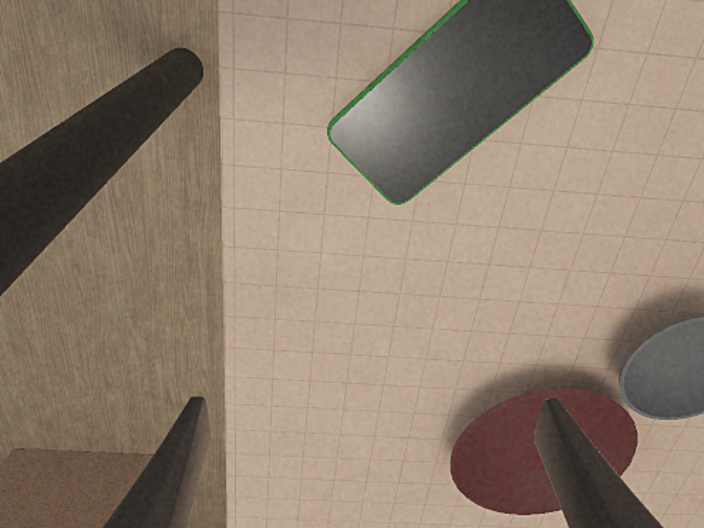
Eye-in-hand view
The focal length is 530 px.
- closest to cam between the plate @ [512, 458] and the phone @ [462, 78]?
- The phone
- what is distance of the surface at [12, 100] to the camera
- 1159 millimeters
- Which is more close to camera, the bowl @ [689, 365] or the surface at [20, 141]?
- The bowl @ [689, 365]
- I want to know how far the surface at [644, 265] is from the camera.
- 388 millimeters
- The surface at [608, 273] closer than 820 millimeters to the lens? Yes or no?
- Yes
